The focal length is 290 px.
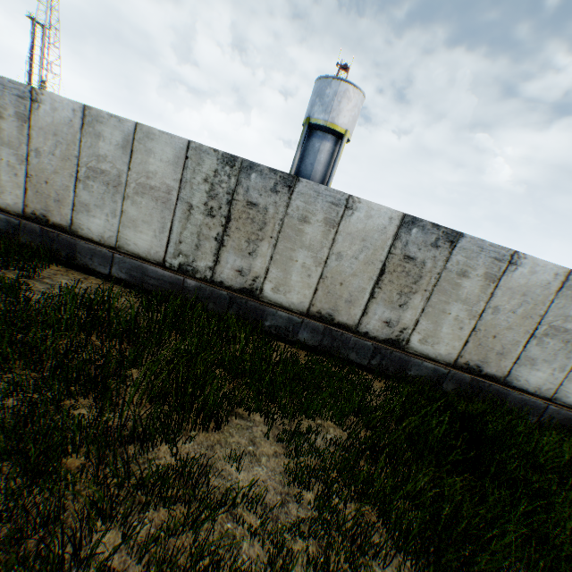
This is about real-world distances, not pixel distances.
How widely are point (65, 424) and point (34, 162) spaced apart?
6.64 meters

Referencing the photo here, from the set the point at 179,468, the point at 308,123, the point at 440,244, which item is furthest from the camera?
the point at 308,123

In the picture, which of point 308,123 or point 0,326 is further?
point 308,123

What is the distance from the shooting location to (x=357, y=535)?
9.86 ft

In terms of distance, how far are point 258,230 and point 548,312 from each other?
667cm

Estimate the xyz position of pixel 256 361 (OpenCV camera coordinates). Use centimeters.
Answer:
(-54, 140, 531)

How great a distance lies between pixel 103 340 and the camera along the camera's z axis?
4633 mm

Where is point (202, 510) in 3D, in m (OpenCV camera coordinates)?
(-0.74, 1.99, 2.53)

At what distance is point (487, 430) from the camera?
5.54m

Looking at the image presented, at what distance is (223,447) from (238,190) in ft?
16.3

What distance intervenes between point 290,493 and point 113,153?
24.3 feet

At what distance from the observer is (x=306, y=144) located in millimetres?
22781

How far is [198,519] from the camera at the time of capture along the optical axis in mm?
2639

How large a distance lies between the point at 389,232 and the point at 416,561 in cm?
526

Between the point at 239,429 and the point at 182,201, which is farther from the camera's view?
the point at 182,201

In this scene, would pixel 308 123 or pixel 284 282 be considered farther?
pixel 308 123

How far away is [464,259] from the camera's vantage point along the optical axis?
20.4 ft

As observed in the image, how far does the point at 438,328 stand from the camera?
6.64 m

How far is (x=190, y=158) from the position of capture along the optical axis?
629 centimetres

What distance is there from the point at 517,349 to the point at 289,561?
6653 mm

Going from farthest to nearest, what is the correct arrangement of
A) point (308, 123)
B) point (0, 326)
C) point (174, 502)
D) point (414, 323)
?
1. point (308, 123)
2. point (414, 323)
3. point (0, 326)
4. point (174, 502)

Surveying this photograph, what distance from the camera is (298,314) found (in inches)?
272

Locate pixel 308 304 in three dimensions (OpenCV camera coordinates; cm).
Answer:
(54, 44, 682)
